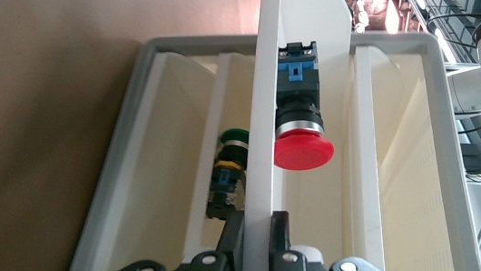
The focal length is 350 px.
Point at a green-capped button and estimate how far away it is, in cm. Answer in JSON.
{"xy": [228, 171], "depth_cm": 30.5}
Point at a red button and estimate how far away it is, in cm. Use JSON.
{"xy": [302, 140], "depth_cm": 20.0}
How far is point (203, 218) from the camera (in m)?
0.279
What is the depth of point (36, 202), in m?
0.230
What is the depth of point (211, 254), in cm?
12.0
